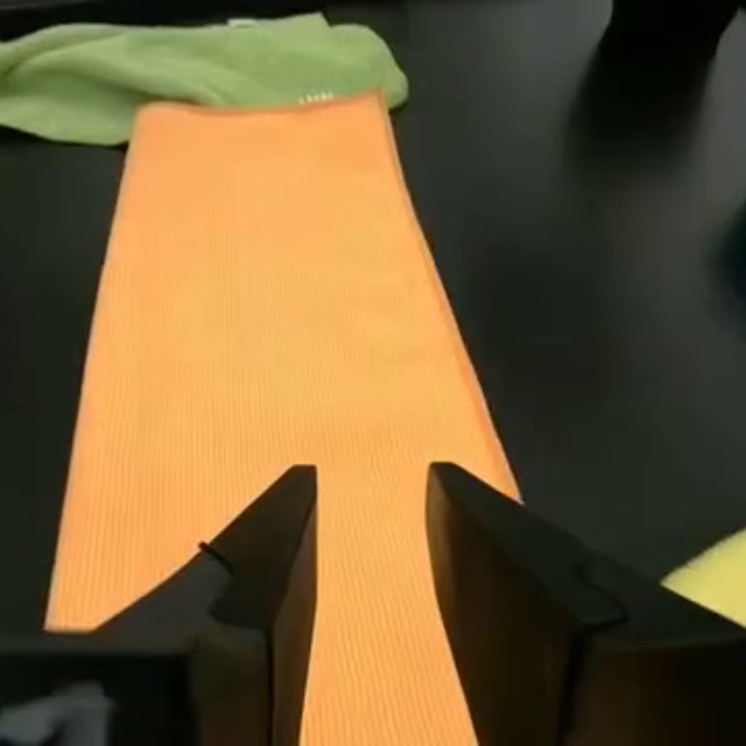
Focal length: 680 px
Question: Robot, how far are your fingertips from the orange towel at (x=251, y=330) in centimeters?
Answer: 19.2

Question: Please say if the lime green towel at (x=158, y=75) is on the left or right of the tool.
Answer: left

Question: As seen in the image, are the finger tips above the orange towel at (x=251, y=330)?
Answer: no

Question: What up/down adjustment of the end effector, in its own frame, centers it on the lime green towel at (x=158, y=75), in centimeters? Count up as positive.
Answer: 8.4

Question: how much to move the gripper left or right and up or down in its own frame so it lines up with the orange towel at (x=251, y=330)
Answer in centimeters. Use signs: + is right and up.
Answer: (-3.4, -2.9)

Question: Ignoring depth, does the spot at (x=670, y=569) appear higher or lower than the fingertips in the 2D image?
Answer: lower

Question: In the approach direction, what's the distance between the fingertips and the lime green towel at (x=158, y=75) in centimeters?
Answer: 35.1

